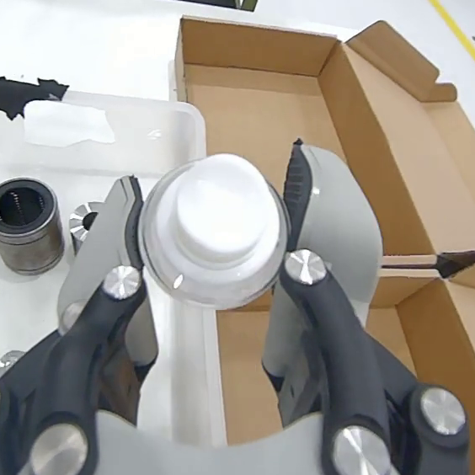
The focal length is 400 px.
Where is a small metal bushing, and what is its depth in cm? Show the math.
Location: (18, 209)
Endpoints: (14, 179), (31, 273)
Size in the image = √((31 − 14)² + (273 − 179)²) = 96 px
Actual size ≈ 7.8 cm
Distance = focal length × actual size / size in the image = 400 × 7.8 / 96 = 32.5 cm
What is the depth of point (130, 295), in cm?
8.6
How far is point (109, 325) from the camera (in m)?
0.08
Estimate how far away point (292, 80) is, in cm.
55.6
